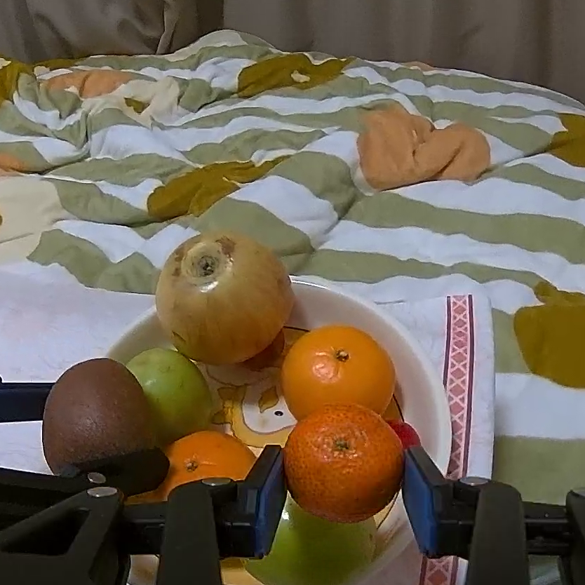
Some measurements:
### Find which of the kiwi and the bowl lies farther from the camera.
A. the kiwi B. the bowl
B.

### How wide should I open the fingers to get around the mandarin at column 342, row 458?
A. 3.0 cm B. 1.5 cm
A.

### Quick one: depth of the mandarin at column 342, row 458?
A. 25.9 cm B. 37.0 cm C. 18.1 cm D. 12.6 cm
D.

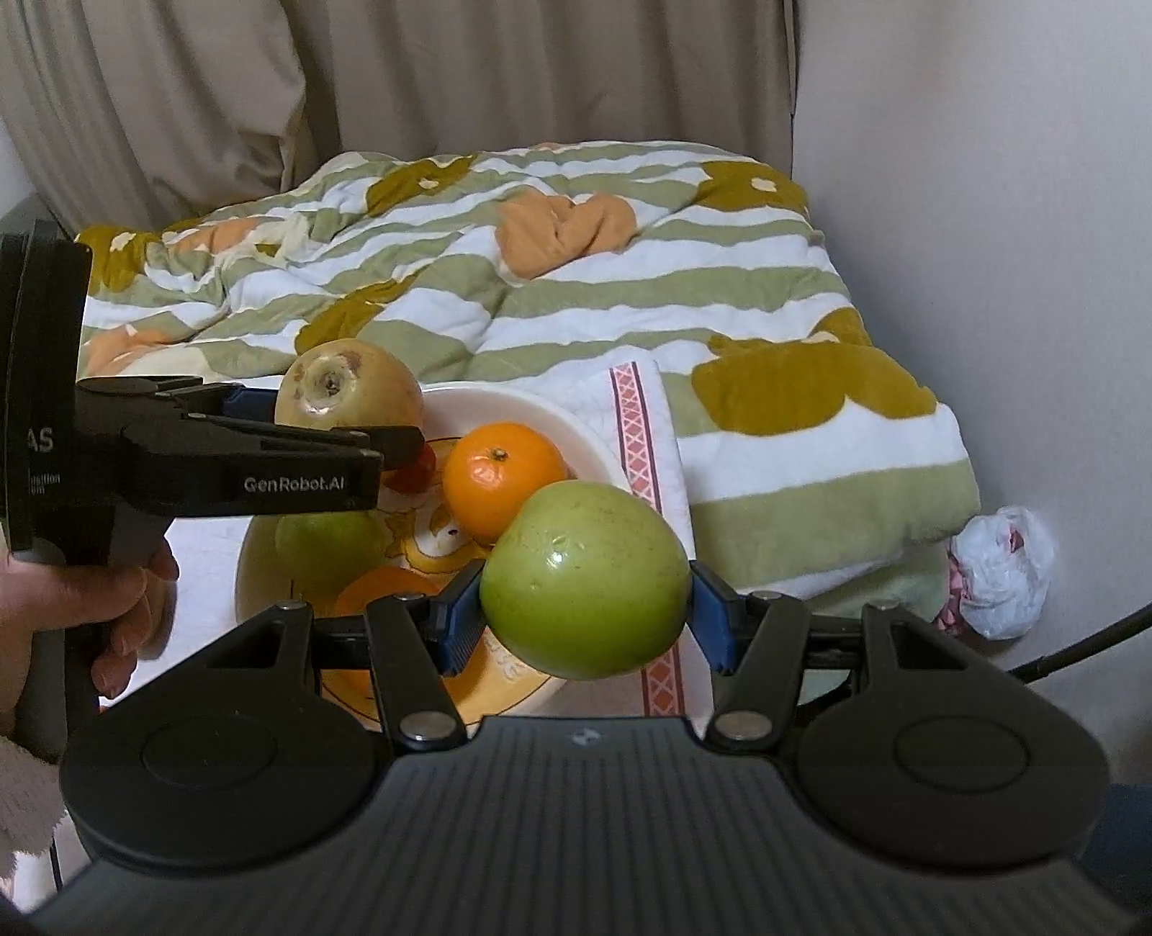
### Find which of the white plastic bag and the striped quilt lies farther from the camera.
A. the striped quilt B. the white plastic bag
A.

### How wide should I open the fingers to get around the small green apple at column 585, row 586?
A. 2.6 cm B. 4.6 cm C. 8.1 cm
B.

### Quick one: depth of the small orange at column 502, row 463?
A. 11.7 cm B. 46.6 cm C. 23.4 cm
C.

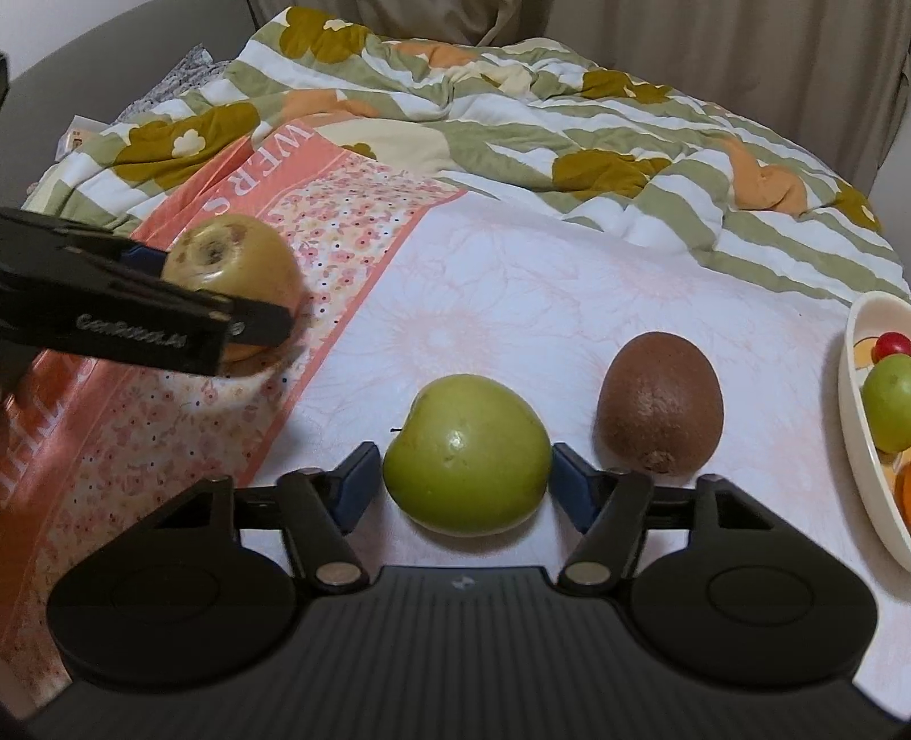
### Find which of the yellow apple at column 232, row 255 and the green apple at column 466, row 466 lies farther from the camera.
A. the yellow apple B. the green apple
A.

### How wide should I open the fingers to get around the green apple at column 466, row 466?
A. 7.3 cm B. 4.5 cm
B.

